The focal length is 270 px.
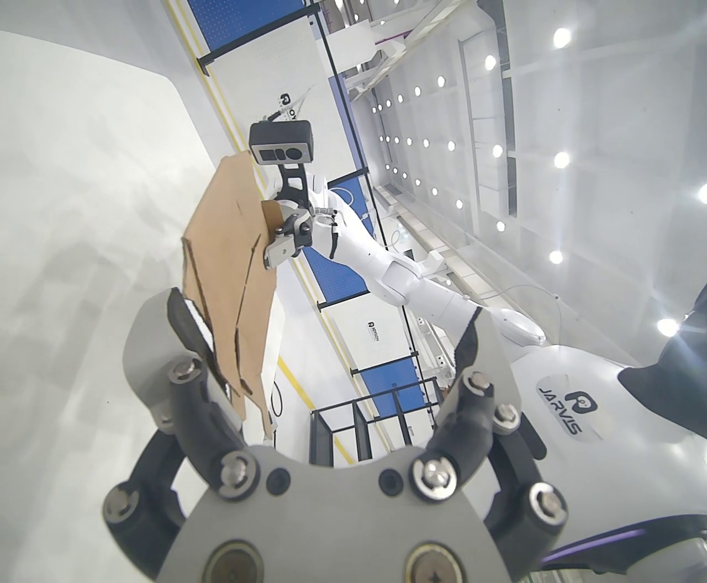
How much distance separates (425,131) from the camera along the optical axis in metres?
5.900

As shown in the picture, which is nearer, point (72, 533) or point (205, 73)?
point (72, 533)

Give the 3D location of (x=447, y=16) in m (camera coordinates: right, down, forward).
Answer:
(1.807, -4.621, 4.014)

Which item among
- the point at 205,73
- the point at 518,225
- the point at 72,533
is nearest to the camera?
the point at 72,533

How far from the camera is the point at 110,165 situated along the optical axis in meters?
0.298

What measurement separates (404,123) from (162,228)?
7.422 m

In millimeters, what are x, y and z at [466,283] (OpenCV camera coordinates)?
(2789, -272, 5695)

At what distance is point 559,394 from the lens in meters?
0.340

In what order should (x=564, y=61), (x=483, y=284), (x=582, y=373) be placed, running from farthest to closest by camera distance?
(x=483, y=284)
(x=564, y=61)
(x=582, y=373)

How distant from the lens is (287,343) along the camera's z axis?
7.617 ft

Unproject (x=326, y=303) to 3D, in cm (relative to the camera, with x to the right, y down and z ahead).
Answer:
(-15.1, 10.6, 356.3)

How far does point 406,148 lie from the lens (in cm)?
653.4

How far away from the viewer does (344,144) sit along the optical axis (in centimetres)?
264.0

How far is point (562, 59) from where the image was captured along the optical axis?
110.43 inches

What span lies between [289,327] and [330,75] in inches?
93.34

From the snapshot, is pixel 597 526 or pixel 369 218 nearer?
pixel 597 526

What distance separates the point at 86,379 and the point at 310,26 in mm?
3112

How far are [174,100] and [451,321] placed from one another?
69.9cm

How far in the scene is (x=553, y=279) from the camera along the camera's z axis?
4212 mm

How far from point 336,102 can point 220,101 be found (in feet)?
3.625

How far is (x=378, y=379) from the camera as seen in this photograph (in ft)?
13.022

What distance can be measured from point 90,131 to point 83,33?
1.525 m

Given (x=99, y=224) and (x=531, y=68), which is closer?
(x=99, y=224)
